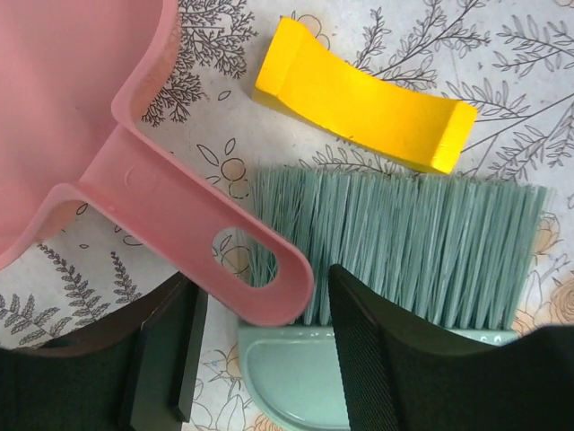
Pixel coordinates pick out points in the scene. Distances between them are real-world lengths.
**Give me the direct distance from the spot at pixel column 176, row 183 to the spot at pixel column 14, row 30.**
0.087 m

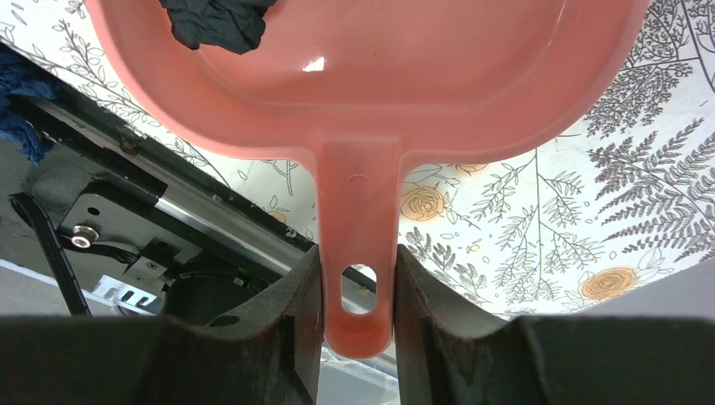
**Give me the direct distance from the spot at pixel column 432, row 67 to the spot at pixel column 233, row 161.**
0.118 m

